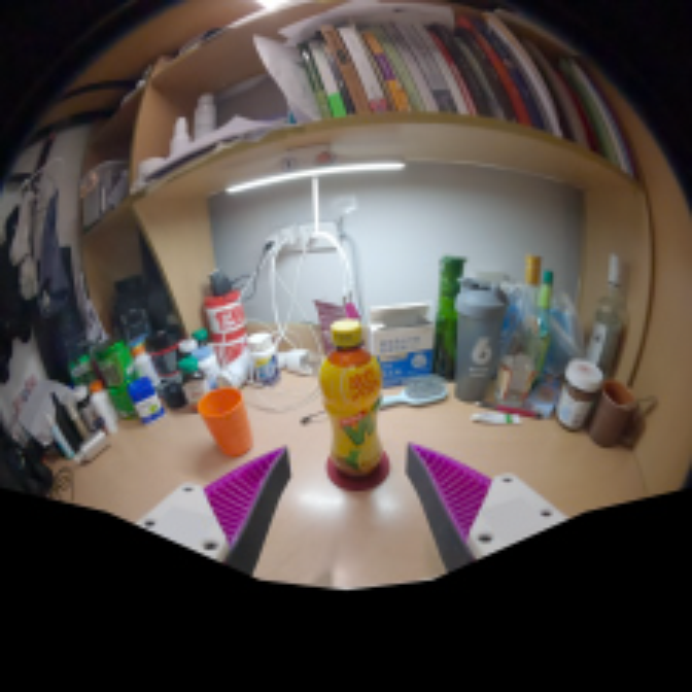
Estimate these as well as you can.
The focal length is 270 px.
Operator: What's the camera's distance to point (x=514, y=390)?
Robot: 17 in
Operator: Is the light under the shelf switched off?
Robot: No, the light under the shelf is on.
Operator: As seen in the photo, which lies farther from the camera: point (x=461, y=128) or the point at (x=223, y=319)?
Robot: the point at (x=223, y=319)
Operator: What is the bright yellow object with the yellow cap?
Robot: A drink bottle
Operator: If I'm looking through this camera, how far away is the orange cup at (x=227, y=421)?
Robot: 14 in
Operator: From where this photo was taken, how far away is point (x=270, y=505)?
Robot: 4 in
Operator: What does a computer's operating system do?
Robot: It manages the computer's hardware and lets other programs run on it.
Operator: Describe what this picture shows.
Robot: A wide-angle view shows a gripper with two purple-lined fingers over a cluttered wooden desk, with bottles and other items on it and a shelf of books above.
